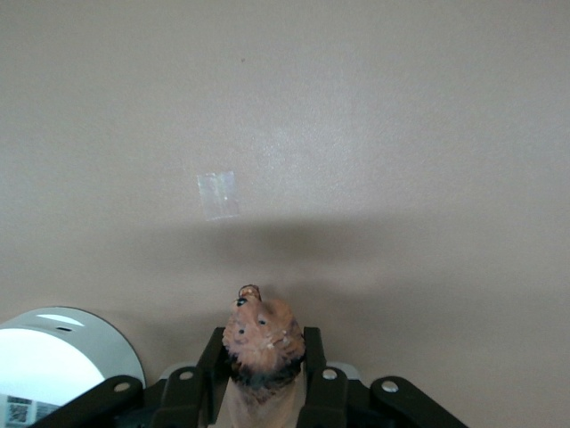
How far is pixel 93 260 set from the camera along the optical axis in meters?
0.226

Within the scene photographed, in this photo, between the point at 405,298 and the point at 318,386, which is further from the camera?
the point at 405,298

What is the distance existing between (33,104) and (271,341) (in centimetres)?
21.6

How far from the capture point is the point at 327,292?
22.6cm

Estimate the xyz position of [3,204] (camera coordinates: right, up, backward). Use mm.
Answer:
(-186, 9, -223)

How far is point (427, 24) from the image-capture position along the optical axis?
213 millimetres

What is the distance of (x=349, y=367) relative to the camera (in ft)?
0.639

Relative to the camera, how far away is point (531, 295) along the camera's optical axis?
225mm

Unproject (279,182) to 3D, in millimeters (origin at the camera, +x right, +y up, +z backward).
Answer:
(-5, 23, -221)

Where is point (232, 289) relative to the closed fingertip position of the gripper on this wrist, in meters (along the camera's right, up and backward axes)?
(-0.026, 0.015, -0.062)

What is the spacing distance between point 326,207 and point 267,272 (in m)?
0.057

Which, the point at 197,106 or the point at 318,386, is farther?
the point at 197,106

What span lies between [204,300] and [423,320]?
14.5 centimetres

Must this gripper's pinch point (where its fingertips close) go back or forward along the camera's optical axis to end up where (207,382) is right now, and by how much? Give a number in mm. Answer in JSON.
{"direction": "back", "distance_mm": 41}

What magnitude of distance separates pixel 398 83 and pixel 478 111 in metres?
0.054

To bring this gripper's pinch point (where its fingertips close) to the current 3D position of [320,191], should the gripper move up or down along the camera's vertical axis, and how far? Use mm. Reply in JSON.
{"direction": "up", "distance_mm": 79}

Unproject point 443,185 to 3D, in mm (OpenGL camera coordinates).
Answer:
(100, 21, -220)

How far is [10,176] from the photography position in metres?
0.222

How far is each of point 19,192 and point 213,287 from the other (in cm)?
14.1

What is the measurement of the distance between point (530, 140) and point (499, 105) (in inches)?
1.18

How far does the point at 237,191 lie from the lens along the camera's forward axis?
222mm

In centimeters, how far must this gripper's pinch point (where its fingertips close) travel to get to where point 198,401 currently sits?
6.3

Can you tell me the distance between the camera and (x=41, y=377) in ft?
0.642

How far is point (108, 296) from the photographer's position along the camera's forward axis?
0.745 feet

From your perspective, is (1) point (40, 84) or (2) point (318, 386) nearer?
(2) point (318, 386)
